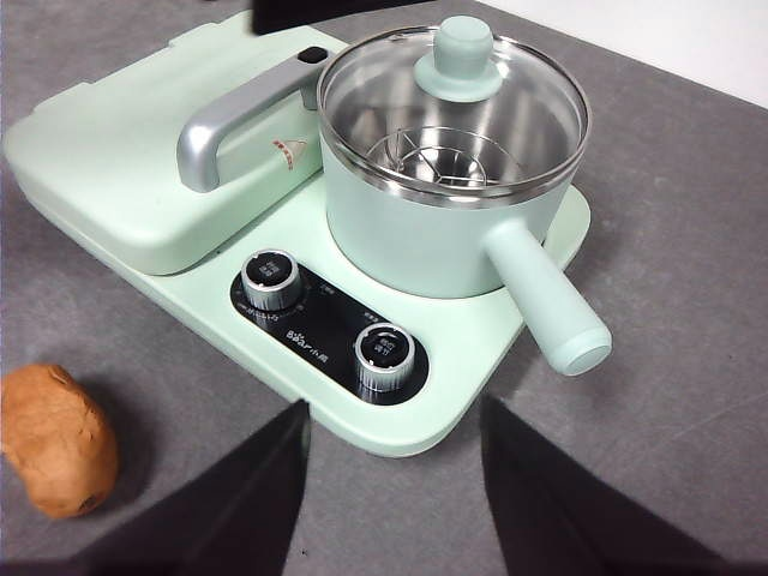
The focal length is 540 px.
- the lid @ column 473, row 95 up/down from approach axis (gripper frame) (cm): up: 6.3
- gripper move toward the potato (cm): left: 17.3, down: 10.6, forward: 12.8
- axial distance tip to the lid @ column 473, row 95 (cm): 19.9
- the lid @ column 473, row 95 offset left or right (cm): right: 4.1
